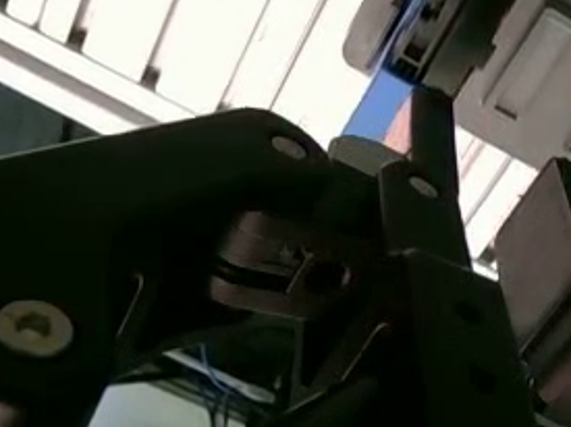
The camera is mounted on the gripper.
Estimate the distance from the camera to the spot at [25, 266]. Report lengths in centimetres.
Answer:
Approx. 8.0 cm.
Depth to the spot at [466, 131], please. Report lengths in centimetres.
Answer:
Approx. 39.8 cm.
Check whether the distance from the camera to the spot at [497, 104] exceeds 20 cm. Write 1 for yes and 0 for no.
Answer:
1
The spot at [408, 258] and the spot at [129, 399]: which is further from the camera?
Answer:
The spot at [129, 399].
Give the 3D distance separating the spot at [408, 258] and the spot at [115, 191]. Report lengths in centimetres.
Answer:
Approx. 3.3 cm.
How far off is the spot at [466, 131] from the spot at [497, 104] (centimetres)?
Answer:
Approx. 2.4 cm.
I wonder if the spot at [3, 359] is further away from the camera than the spot at [115, 191]. Write 1 for yes and 0 for no.
Answer:
0
How far apart are the spot at [3, 359] and the spot at [129, 399] in real space, point to point (centimetres)?
Answer:
Approx. 151.9 cm.
